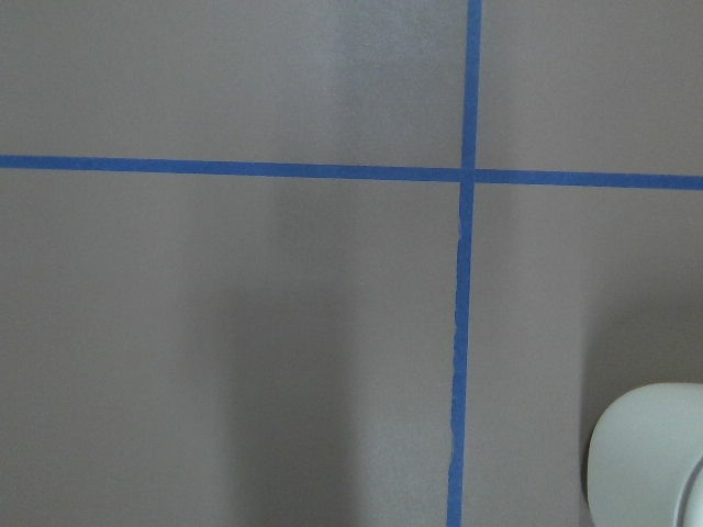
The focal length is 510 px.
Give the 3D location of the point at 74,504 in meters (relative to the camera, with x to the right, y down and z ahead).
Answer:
(-0.208, 0.182, 0.378)

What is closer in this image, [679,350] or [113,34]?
[679,350]

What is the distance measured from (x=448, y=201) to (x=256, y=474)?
0.24m

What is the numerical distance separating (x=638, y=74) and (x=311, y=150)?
0.24 m

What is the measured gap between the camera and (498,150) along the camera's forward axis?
1.211ft

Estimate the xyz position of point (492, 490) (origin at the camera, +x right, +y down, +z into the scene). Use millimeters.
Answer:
(99, 163, 361)

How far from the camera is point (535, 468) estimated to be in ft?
1.18

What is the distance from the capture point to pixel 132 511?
375 millimetres

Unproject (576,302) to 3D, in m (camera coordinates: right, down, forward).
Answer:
(0.159, 0.029, 0.362)

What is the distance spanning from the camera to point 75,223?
386 millimetres

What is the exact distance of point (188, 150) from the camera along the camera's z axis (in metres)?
0.38

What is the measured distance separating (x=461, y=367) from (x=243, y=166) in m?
0.22

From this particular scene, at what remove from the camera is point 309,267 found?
374 millimetres

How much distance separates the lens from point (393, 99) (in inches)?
14.77

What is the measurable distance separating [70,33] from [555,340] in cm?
43.3

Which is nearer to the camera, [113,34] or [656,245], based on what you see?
[656,245]

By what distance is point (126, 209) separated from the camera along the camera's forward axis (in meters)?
0.38

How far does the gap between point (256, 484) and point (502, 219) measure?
264mm

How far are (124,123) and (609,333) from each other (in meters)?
0.39

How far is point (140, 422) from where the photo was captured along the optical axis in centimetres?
37.7
